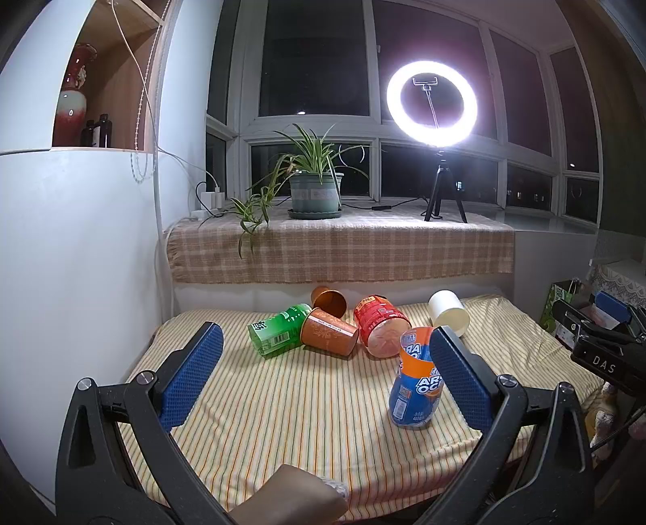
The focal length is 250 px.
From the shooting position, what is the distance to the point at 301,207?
615 mm

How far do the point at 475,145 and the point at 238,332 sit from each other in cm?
152.5

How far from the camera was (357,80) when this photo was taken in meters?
1.070

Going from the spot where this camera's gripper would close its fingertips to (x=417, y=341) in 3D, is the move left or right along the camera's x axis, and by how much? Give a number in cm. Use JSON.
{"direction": "right", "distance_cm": 10.5}

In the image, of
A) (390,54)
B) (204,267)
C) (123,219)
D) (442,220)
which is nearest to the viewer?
(123,219)

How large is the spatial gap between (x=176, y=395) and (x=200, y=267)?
0.526m

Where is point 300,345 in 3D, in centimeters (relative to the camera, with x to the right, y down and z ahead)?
(-4.2, 16.1, 42.8)

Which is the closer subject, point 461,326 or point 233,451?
point 233,451

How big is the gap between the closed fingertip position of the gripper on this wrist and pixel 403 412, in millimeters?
201

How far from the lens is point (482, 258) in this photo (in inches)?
22.01

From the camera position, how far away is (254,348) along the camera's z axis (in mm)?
416

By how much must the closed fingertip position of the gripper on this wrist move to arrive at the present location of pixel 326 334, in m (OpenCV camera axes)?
(0.005, 0.091, 0.256)

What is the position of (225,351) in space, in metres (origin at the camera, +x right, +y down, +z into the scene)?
(-0.175, 0.172, 0.396)

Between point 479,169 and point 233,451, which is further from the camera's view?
point 479,169

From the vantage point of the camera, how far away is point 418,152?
121.0cm

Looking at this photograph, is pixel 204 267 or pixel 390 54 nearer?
pixel 204 267

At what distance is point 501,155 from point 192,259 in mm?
1699

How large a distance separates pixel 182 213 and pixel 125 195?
0.243m

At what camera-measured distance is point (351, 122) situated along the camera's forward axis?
44.00 inches

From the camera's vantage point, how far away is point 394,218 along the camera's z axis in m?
0.615

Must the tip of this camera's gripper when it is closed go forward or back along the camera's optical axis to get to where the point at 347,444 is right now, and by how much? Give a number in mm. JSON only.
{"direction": "forward", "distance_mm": 97}

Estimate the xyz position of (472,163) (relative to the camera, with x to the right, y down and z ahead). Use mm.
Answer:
(900, -559, 1238)

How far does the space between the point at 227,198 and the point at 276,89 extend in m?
0.632

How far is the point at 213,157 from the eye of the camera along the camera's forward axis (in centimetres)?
98.2

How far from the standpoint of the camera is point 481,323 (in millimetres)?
445

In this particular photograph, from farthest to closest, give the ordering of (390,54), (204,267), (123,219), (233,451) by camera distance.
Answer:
(390,54)
(204,267)
(123,219)
(233,451)

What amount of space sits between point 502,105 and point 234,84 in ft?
5.323
